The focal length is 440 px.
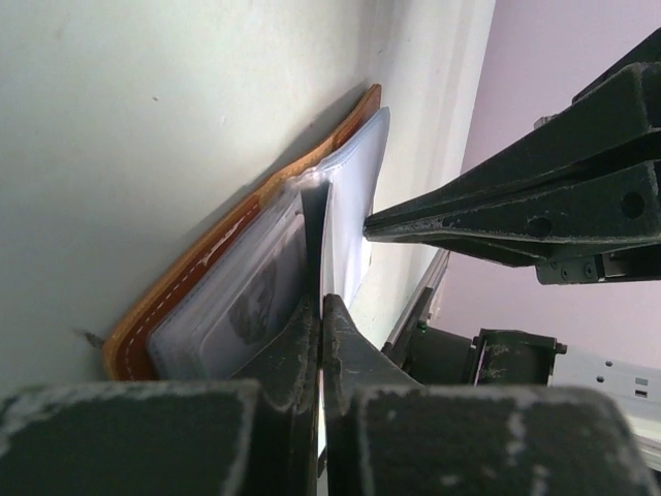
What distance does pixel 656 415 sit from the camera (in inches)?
13.92

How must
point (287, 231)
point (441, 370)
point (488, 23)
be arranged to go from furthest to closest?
point (488, 23) > point (441, 370) > point (287, 231)

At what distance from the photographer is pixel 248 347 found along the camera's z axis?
11.5cm

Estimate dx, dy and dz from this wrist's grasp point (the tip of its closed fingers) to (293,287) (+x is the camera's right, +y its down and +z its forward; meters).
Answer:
(-0.008, -0.006, -0.014)

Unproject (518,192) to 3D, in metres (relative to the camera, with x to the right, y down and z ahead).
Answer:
(0.069, -0.020, 0.162)

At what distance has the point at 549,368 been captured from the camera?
15.89 inches

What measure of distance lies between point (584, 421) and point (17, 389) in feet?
0.265

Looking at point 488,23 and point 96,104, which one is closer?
point 96,104

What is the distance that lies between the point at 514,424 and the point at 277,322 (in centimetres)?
10.1

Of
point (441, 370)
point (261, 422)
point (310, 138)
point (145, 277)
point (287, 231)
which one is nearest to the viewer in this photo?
point (261, 422)

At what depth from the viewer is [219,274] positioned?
0.342 feet

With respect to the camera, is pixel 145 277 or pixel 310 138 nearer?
pixel 145 277

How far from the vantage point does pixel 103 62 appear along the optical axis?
0.072m

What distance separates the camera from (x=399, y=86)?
239mm

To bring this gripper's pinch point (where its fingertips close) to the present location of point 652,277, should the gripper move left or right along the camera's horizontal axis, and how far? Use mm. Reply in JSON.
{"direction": "right", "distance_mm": 120}

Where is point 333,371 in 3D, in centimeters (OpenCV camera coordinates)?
(0.0, 2.3, 8.4)

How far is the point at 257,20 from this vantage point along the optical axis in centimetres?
10.8

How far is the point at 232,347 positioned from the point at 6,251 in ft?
0.178

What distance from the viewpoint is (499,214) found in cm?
16.6

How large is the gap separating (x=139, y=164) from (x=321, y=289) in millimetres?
77

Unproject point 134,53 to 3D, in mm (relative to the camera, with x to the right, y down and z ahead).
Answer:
(-34, -34, 77)

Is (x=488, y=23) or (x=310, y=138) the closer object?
(x=310, y=138)

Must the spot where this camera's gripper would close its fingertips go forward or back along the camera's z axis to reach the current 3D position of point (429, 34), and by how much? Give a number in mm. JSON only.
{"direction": "forward", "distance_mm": 125}

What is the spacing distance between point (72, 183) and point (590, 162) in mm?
144

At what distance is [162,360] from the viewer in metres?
0.091

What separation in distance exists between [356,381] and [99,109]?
0.064 m

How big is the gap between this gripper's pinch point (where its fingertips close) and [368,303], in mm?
152
